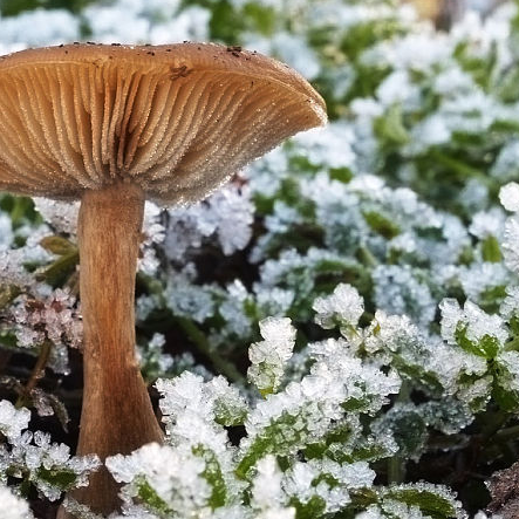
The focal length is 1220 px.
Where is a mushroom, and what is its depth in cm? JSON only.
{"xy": [114, 176], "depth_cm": 13.9}
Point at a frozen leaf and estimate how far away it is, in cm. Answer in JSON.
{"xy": [271, 354], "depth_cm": 13.1}
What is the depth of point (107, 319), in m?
0.139
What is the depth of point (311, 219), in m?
0.182
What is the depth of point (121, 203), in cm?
14.0
